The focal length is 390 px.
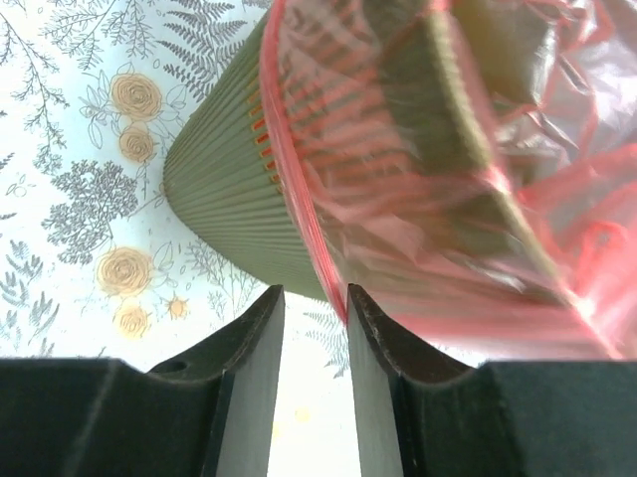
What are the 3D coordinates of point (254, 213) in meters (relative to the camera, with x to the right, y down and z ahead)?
(-0.035, -0.016, 0.212)

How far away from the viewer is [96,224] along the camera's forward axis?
30.4 cm

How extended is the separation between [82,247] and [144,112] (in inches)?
4.85

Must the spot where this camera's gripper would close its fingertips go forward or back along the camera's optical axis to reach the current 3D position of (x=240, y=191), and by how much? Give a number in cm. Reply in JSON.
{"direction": "forward", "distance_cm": 5.8}

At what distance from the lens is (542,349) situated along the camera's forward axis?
0.415ft

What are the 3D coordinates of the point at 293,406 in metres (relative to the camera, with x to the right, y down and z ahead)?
(-0.026, 0.168, 0.399)

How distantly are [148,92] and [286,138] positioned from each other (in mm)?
257

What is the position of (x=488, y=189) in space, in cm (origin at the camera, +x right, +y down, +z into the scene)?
(3.9, -1.2, 9.0)

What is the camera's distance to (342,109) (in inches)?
4.36

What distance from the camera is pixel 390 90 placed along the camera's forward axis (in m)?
0.095

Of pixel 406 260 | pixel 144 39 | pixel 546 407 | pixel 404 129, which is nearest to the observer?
pixel 546 407

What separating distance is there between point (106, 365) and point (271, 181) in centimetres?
14.4

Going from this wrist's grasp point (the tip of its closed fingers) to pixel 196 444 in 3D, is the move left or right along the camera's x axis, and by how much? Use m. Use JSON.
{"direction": "left", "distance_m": 0.016}

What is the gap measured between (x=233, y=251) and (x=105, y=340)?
121mm

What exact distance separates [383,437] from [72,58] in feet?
1.164

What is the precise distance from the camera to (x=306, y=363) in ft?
1.344

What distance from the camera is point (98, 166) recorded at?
1.007ft

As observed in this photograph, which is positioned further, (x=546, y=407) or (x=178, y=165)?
(x=178, y=165)

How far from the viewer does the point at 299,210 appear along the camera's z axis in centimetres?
13.9

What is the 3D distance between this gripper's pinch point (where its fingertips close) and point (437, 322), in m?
0.046

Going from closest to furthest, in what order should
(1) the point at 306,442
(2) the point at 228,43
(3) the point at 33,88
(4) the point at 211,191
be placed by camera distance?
(4) the point at 211,191 < (3) the point at 33,88 < (2) the point at 228,43 < (1) the point at 306,442

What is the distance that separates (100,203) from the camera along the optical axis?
1.006ft

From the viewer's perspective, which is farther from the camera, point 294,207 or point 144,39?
point 144,39

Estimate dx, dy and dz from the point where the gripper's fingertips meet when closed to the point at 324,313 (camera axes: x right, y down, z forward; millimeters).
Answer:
(8, 58, 278)

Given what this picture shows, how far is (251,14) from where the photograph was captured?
39.0cm

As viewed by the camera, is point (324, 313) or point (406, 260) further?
point (324, 313)

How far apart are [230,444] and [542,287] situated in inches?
3.46
